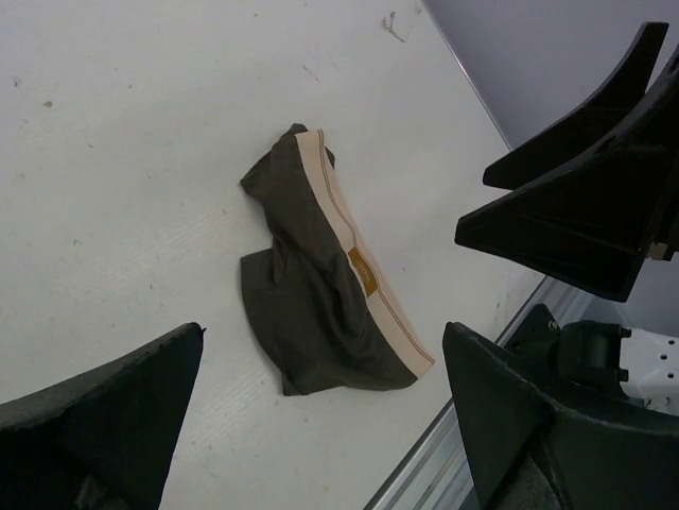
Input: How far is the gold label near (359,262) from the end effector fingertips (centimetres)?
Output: 32.5 cm
